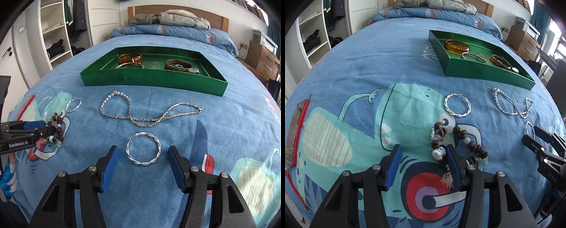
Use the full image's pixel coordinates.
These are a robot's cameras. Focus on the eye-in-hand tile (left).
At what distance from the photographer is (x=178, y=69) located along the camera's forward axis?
0.218 metres

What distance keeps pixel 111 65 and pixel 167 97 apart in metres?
0.207

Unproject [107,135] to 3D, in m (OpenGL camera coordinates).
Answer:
(-0.045, -0.021, -0.132)

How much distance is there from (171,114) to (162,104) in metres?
0.024

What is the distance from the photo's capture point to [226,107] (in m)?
0.151

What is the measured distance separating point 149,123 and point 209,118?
0.088 m

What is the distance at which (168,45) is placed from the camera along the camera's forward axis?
45.5cm

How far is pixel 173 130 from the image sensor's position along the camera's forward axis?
129mm

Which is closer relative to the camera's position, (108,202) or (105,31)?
(108,202)

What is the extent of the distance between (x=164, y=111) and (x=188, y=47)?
58.4 cm

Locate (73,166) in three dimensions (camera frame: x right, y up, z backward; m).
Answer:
(-0.089, -0.061, -0.109)

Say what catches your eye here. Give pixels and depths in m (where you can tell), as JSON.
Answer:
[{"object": "silver chain necklace", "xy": [149, 120]}, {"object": "brown bead bracelet", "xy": [58, 124]}, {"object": "grey jacket", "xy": [168, 19]}, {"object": "green tray", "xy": [150, 79], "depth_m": 0.180}]

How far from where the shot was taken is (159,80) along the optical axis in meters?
0.179

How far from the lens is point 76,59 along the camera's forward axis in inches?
17.09

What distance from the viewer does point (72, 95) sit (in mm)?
200

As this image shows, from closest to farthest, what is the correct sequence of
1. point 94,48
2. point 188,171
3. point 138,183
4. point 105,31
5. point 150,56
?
point 188,171
point 138,183
point 150,56
point 94,48
point 105,31

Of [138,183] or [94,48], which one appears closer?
[138,183]

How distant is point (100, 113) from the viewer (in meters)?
0.157
